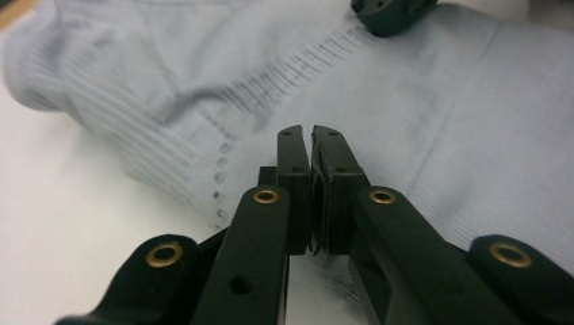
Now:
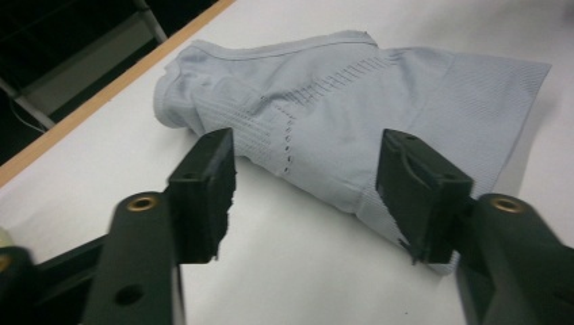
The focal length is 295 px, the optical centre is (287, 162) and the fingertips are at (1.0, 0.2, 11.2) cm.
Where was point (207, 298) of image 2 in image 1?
out of view
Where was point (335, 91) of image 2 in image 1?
[303, 85]
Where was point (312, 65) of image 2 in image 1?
[269, 34]
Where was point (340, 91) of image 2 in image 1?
[312, 85]
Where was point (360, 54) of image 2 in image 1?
[346, 19]
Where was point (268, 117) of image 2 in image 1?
[189, 131]
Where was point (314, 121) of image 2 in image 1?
[267, 144]
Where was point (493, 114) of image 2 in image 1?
[558, 133]
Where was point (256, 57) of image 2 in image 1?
[186, 2]
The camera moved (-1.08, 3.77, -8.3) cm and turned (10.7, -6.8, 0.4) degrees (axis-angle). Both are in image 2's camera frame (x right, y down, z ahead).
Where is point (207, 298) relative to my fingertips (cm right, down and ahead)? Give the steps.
Same point in image 1: out of view, so can't triangulate
Estimated depth ≈ 18.2 cm
Right of the camera = (x − centre x) × depth ÷ focal length = (207 − 287) × 18.2 ÷ 295 = -4.9 cm
Down from the camera = (y − centre y) × depth ÷ focal length = (298 − 162) × 18.2 ÷ 295 = 8.4 cm
Offset = (right, down, depth) − fingertips = (-4.9, 8.4, 18.2) − (1.0, 0.2, 11.2) = (-5.9, 8.2, 7.0) cm
Between the fingers? no
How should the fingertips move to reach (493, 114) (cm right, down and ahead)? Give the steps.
Same point in image 1: (558, 133)
Lens distortion: small
Corrected for the turn = (558, 133) rotated by (-10.7, 6.8, -0.4) degrees = (630, 186)
Parallax in x = 630 − 493 = 137 px
Pixels from centre = 630 − 287 = 343 px
Depth = (focal length × move right − pixels from centre × move ahead) ÷ parallax = (295 × (-1.08) − 343 × (-8.3)) ÷ 137 = (-318.6 − (-2846.9)) ÷ 137 = 2528.3 ÷ 137 = 18.5 cm
Right of the camera ≈ 13.1 cm
Down from the camera ≈ -3.1 cm
Offset = (right, down, depth) − fingertips = (13.1, -3.1, 18.5) − (1.0, 0.2, 11.2) = (12.1, -3.3, 7.3) cm
Between the fingers? no
